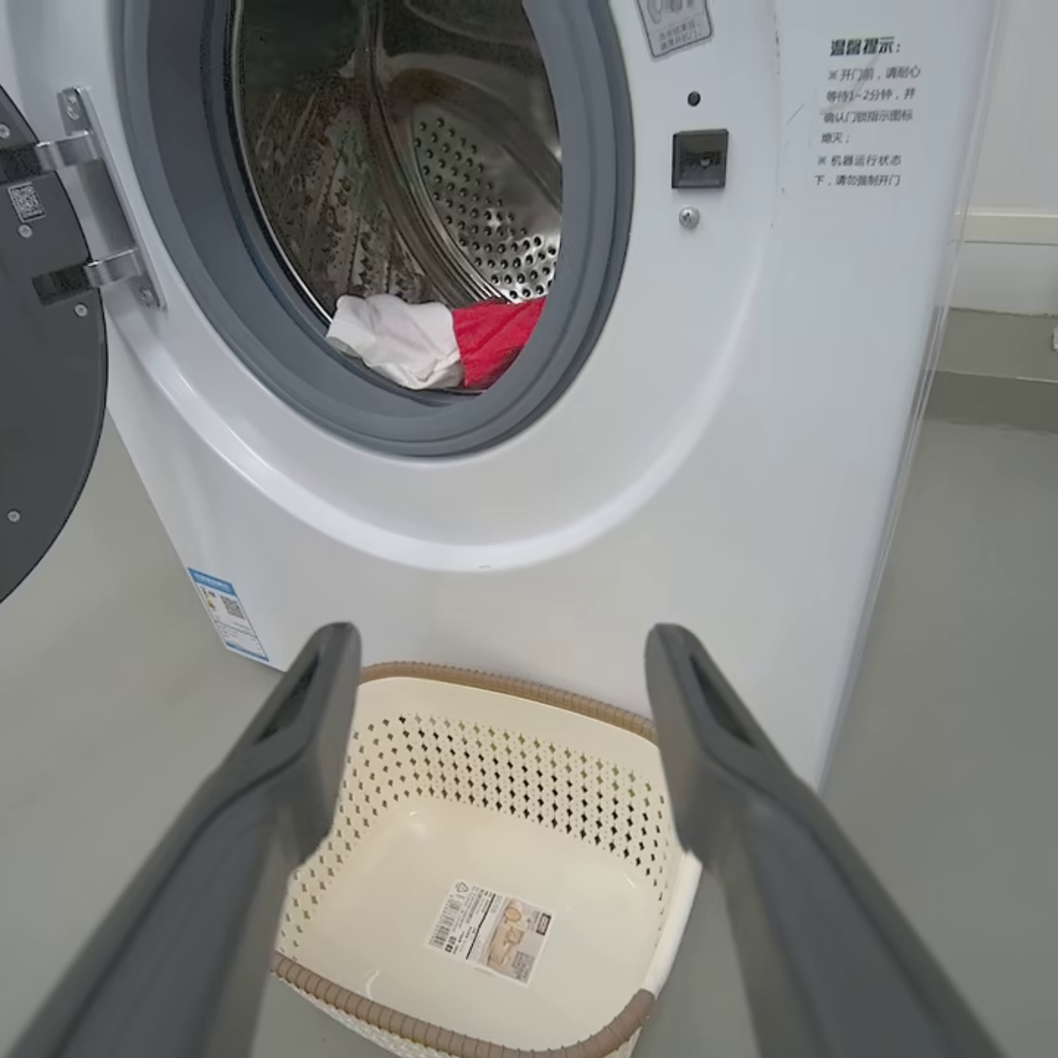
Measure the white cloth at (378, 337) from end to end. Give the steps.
Physical size ≈ 10.2 cm
Endpoints: (328, 329), (459, 351)
Apparent size = √((459 - 328)² + (351 - 329)²) = 133 px
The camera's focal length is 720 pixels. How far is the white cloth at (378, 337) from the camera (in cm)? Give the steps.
Depth = focal length · physical size / apparent size = 720 · 10.2 / 133 = 55.2 cm
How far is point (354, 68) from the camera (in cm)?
70.3
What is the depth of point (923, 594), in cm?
76.6
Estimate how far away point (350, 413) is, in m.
0.503
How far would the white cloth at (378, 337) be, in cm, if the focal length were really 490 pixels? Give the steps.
Depth = focal length · physical size / apparent size = 490 · 10.2 / 133 = 37.6 cm
